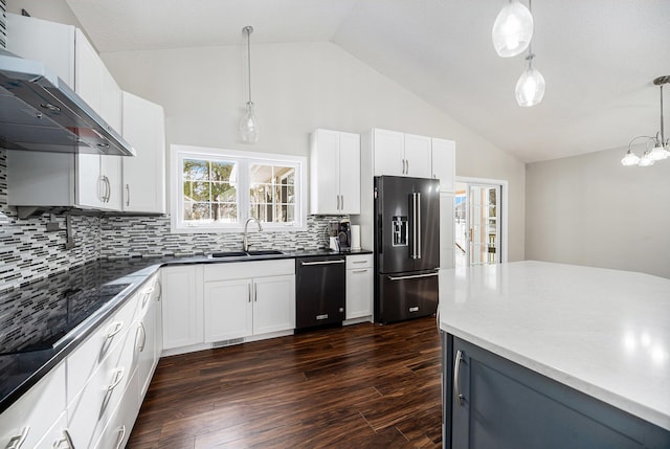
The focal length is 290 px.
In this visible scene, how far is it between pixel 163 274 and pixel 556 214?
5.96m

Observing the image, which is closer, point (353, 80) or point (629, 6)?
point (629, 6)

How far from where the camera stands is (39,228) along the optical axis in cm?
182

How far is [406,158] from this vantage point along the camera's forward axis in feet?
12.3

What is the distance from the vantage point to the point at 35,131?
4.20ft

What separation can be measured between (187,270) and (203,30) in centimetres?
240

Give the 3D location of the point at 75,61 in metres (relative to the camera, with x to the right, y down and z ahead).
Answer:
(-1.40, -0.89, 1.58)

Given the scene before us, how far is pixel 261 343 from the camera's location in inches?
115

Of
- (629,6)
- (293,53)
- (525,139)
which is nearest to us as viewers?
(629,6)

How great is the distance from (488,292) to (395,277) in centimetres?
203

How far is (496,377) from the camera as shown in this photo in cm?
88

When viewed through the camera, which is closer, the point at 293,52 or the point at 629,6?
the point at 629,6

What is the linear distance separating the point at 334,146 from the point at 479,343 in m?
3.03

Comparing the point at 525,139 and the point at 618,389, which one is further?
the point at 525,139

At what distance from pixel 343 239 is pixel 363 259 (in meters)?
0.36

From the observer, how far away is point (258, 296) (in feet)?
9.59

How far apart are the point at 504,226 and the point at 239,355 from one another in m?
4.87

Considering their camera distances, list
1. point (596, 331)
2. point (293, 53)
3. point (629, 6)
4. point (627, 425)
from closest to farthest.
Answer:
point (627, 425) → point (596, 331) → point (629, 6) → point (293, 53)

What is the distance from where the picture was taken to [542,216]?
207 inches

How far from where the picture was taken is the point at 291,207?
3.75 m

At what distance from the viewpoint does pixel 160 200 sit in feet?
8.85

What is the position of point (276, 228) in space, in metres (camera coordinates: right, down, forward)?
(-0.71, 0.05, 3.57)

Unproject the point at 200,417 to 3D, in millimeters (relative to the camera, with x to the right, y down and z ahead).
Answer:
(-847, 1213, 1831)
